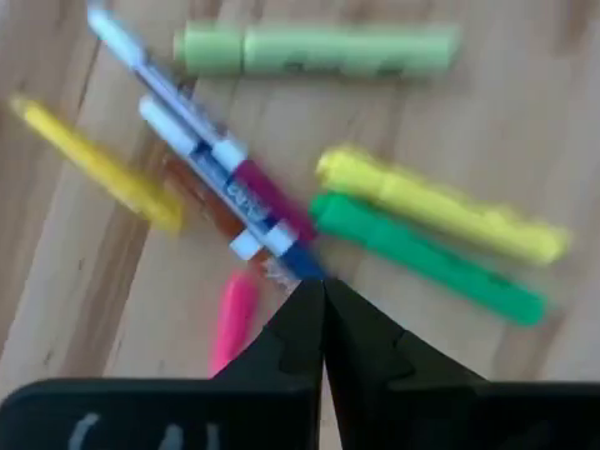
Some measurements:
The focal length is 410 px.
Prompt: Estimate the distance that separates the white-barrelled marker at (x=223, y=175) and the pink marker at (x=233, y=320). [cm]
Response: Around 6.4 cm.

Prompt: Estimate the distance that separates the surface at (x=404, y=250) and the surface at (x=478, y=60). [cm]
Response: Around 10.0 cm.

Prompt: Estimate the distance that separates the surface at (x=386, y=284) and the surface at (x=348, y=428). [cm]
Response: Around 12.1 cm.

Prompt: Estimate the distance that separates the surface at (x=573, y=25) and the surface at (x=304, y=276). [cm]
Response: Around 18.3 cm.

Prompt: What is the depth value of the white-barrelled marker at (x=223, y=175)? [cm]
Response: Around 17.6 cm.

Prompt: How far away from the viewer does the pink marker at (x=233, y=320) sit? [cm]
Response: Around 17.9 cm.

Prompt: i need the depth for the surface at (x=348, y=428)
[cm]
Response: Around 7.9 cm.

